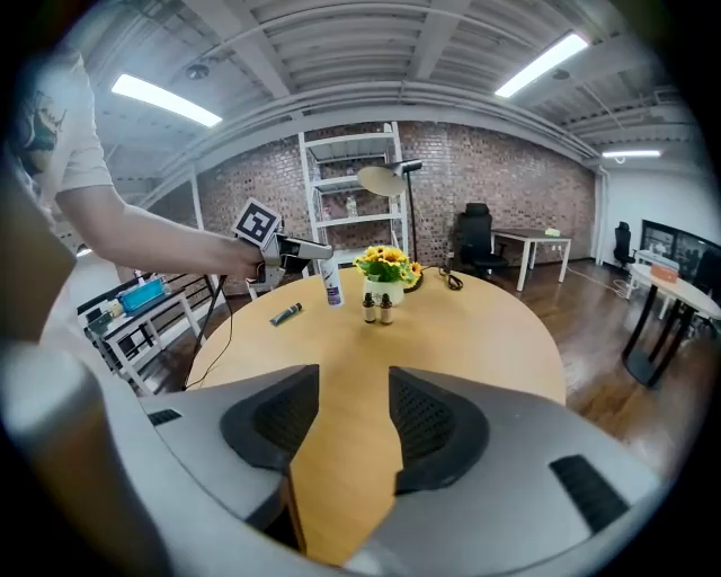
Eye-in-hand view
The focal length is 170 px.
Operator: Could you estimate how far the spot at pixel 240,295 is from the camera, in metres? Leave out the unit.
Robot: 2.83
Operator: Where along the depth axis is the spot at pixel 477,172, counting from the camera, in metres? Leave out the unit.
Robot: 1.99
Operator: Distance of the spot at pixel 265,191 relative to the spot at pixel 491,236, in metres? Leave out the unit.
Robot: 3.48
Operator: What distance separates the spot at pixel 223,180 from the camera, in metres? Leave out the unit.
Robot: 2.10
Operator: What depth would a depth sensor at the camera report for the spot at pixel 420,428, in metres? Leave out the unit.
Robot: 0.06
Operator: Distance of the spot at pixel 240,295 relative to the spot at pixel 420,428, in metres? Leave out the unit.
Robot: 3.56
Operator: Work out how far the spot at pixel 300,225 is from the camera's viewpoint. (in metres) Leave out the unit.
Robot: 2.38
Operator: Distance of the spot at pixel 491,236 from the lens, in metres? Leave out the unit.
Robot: 2.12
